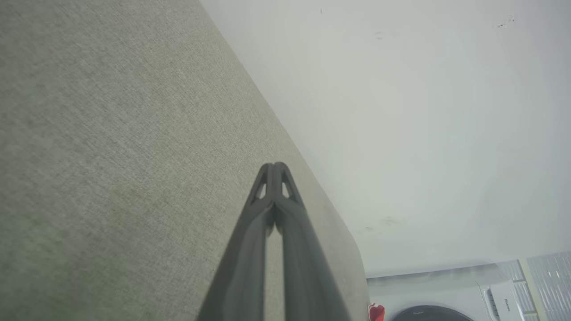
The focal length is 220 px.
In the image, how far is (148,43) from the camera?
0.21m

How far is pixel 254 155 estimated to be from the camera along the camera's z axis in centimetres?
30.1

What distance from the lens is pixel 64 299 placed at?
10.4 centimetres

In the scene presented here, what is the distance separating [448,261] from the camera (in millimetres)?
1075

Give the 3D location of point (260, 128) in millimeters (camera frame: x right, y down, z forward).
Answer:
(-39, -39, 348)

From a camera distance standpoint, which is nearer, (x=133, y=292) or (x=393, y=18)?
(x=133, y=292)

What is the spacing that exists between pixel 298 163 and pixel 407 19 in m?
0.40

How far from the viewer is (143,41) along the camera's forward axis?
0.659 feet

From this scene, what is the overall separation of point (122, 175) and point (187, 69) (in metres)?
0.15

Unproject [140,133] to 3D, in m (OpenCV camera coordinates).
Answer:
(-0.111, -0.015, 0.167)

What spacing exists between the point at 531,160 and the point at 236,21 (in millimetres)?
990

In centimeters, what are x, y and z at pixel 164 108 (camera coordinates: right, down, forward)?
(-10.8, -4.0, 19.6)

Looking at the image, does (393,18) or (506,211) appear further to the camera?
(506,211)

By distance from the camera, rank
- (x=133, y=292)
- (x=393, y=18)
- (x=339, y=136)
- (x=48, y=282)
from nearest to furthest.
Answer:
1. (x=48, y=282)
2. (x=133, y=292)
3. (x=393, y=18)
4. (x=339, y=136)

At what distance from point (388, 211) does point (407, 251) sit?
0.35m

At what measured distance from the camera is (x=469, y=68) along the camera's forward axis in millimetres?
531

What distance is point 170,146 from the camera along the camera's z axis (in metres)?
0.19

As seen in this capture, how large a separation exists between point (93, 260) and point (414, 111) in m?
0.70

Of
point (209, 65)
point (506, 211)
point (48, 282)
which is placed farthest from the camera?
point (506, 211)

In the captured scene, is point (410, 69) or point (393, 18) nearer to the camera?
point (393, 18)

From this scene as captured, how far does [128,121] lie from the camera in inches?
6.38

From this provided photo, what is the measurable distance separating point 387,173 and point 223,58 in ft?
2.14

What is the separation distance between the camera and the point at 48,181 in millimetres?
112
